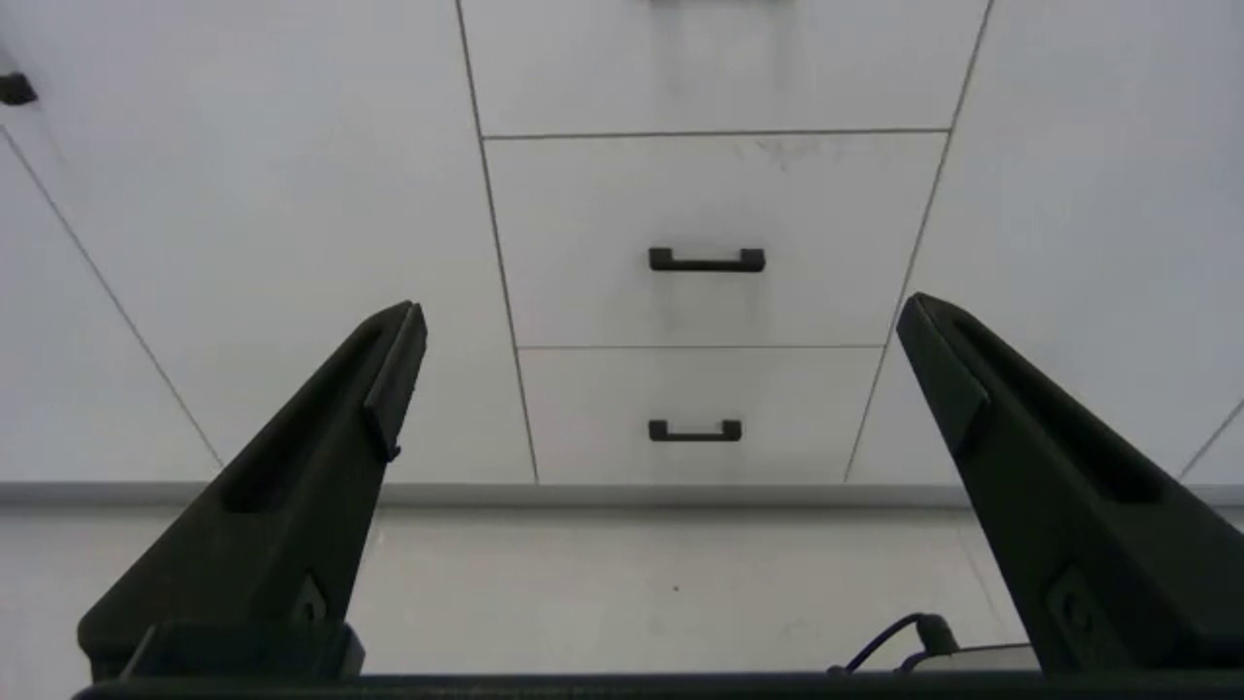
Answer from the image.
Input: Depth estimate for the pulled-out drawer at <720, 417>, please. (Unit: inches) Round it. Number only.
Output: 28
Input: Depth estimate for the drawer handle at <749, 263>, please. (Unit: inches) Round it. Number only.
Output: 22
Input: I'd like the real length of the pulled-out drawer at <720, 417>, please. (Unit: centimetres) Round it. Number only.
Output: 37
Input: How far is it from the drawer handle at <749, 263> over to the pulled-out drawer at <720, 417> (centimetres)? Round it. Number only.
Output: 21
